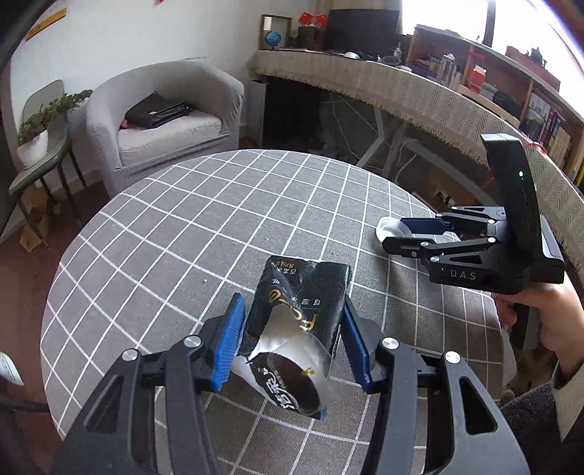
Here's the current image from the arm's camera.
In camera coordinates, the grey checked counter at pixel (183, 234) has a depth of 194 mm.
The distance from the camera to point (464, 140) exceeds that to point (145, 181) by 244 mm.
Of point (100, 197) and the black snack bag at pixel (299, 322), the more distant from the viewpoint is point (100, 197).
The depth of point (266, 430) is 99 mm.
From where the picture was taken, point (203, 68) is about 834 mm away.
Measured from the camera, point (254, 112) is 1350 mm away.
